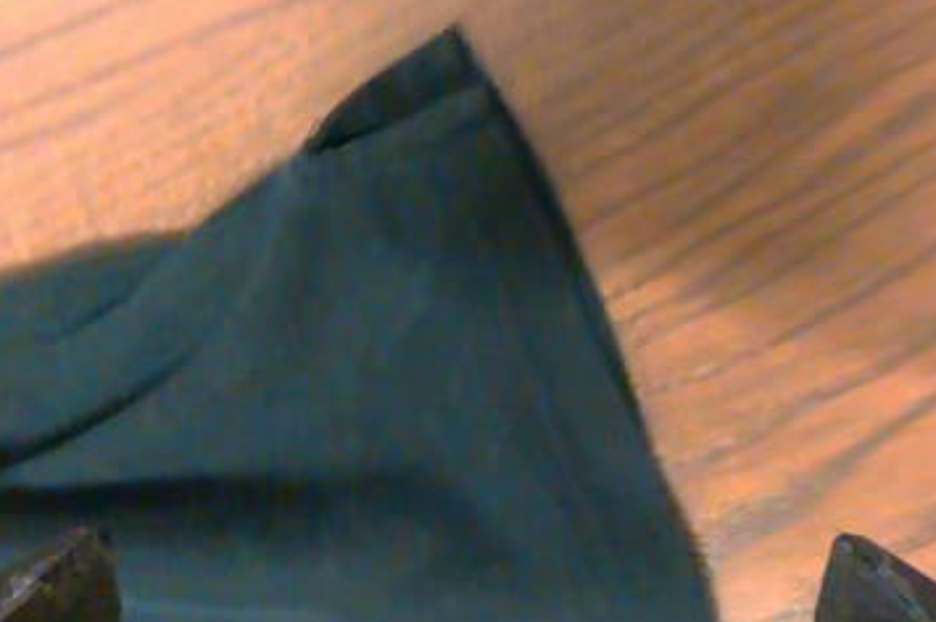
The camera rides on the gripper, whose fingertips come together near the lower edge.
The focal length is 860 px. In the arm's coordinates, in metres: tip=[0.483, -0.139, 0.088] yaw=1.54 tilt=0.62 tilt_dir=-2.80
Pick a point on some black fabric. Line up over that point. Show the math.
Black fabric: at (304, 388)
Spot straight below the gripper: (578, 510)
Gap right in the image ≈ -0.065 m
Gap up in the image ≈ 0.026 m
Image right, in the arm's axes = (cos(yaw), sin(yaw)) = (cos(1.54), sin(1.54)) = (0.031, 1.000)
Image up, in the arm's axes = (-sin(yaw), cos(yaw)) = (-1.000, 0.031)
Move = gap right × image right + gap up × image up = -0.065 × (0.031, 1.000) + 0.026 × (-1.000, 0.031) = (-0.028, -0.064) m
Goal = tip + move = (0.483, -0.139) + (-0.028, -0.064) = (0.455, -0.203) m
Length of the move = √((-0.028)² + (-0.064)²) = 0.070 m
Lined up to begin with (within 0.02 m)? 0.070 ≥ 0.02, so no
